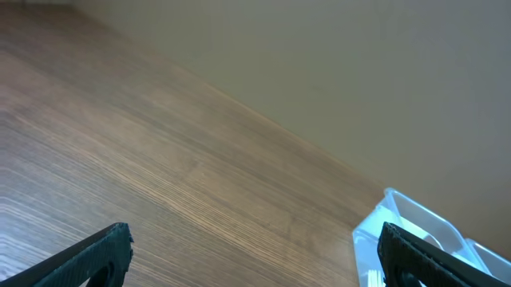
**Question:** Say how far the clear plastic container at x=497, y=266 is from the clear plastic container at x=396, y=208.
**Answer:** 211 mm.

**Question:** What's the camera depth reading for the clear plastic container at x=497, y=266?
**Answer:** 397 mm.

